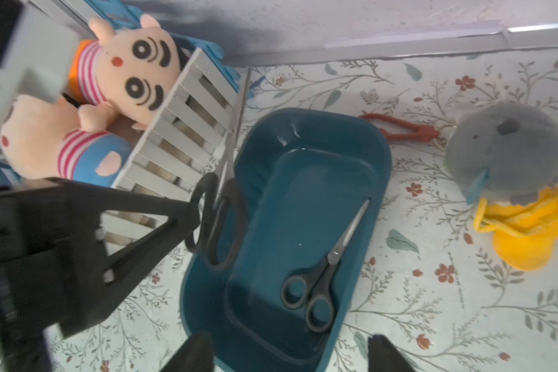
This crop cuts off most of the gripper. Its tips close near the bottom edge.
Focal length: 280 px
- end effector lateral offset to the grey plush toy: right 0.160 metres
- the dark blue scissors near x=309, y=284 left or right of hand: right
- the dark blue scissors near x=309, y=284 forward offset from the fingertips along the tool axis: 0.160 metres
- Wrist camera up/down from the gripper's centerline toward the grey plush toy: up
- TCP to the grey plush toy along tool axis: 0.133 metres
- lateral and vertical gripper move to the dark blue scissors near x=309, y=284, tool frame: right 0.023 metres, down 0.122 metres
